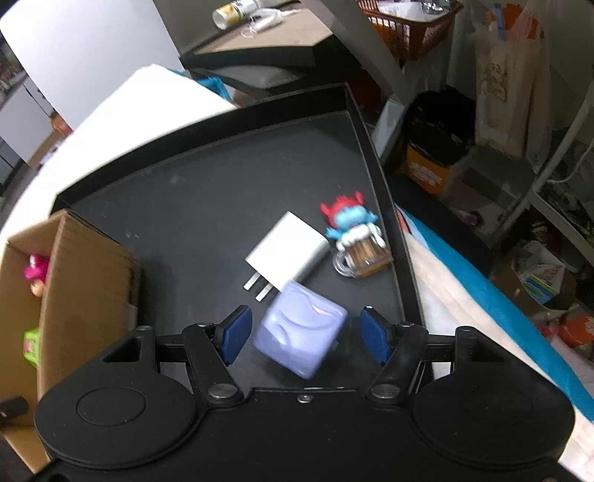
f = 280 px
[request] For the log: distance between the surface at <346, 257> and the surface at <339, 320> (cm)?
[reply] 5.6 centimetres
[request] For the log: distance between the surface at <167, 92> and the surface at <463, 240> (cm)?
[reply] 58.0 centimetres
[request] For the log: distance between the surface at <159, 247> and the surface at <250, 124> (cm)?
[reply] 14.8 centimetres
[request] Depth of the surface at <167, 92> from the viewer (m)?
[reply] 0.379 metres
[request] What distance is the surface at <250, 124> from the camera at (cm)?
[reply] 25.3 centimetres
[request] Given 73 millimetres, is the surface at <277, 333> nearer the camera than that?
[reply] no
